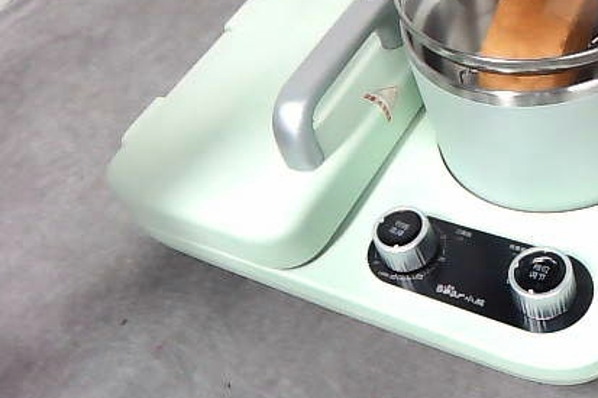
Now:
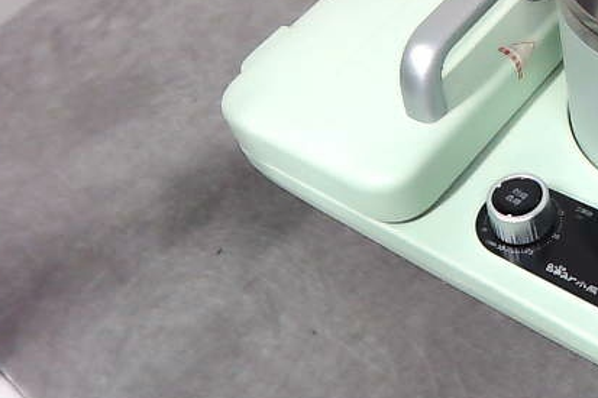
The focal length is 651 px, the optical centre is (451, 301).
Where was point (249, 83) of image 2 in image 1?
[133, 155]
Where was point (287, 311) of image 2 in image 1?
[200, 369]
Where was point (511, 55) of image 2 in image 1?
[377, 101]
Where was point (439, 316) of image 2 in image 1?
[349, 349]
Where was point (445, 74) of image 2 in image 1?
[317, 125]
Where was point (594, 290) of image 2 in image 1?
[481, 302]
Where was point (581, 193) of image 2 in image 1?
[457, 216]
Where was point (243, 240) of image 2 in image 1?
[147, 307]
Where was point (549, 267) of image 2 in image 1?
[439, 287]
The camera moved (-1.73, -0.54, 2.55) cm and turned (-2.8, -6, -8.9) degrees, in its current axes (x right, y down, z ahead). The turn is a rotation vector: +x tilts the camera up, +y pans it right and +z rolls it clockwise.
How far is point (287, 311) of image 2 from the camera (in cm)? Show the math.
Match in image 1: (200, 369)
Lens distortion: small
Without the rotation = (200, 369) rotated by (2.8, 6, 8.9) degrees = (271, 302)
Parallax in x = 271 - 287 = -16 px
Pixels from centre = 271 - 451 = -180 px
Depth = (focal length * move right - pixels from centre * move ahead) / parallax = (651 * (-1.73) - (-180) * 2.55) / (-16) = (-1126.23 - (-459)) / (-16) = -667.23 / (-16) = 41.7 cm
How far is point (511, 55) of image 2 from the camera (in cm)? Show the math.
Match in image 1: (377, 101)
Lens distortion: small
Without the rotation = (377, 101) rotated by (2.8, 6, 8.9) degrees = (479, 63)
Parallax in x = 479 - 511 = -32 px
Pixels from centre = 479 - 451 = 28 px
Depth = (focal length * move right - pixels from centre * move ahead) / parallax = (651 * (-1.73) - 28 * 2.55) / (-32) = (-1126.23 - 71.4) / (-32) = -1197.63 / (-32) = 37.4 cm
